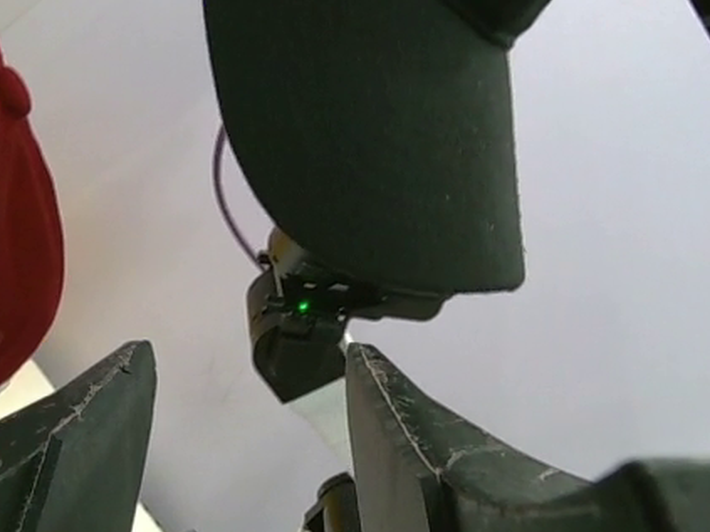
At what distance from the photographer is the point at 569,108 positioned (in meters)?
0.837

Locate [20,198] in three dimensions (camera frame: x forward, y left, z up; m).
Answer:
(0.196, 0.105, 0.021)

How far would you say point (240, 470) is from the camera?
96.1 cm

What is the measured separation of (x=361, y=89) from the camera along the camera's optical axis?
0.166 m

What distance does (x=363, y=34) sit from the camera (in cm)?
16.7

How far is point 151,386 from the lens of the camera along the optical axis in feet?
0.472

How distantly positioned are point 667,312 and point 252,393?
557 mm

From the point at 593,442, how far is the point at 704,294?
238 mm

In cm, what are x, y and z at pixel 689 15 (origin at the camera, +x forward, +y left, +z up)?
(81.8, -38.3, 28.9)

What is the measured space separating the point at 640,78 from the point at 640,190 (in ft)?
0.439

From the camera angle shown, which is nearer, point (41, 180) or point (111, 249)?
point (41, 180)

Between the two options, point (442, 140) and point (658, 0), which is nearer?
point (442, 140)

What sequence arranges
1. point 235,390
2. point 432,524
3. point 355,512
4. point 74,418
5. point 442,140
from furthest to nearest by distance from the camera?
point 235,390
point 355,512
point 442,140
point 74,418
point 432,524

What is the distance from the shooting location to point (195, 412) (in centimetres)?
94.0

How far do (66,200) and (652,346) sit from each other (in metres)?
0.806

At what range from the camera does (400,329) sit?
0.902 m

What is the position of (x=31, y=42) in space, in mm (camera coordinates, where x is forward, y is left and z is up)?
(832, 429, 298)

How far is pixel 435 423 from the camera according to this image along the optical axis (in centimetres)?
9.6

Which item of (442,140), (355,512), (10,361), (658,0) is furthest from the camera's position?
(658,0)

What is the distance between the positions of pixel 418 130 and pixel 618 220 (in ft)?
2.488

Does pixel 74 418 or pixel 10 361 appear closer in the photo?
pixel 74 418

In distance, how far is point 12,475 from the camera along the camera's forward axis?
0.069 metres

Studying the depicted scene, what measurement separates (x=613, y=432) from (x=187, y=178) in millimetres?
666
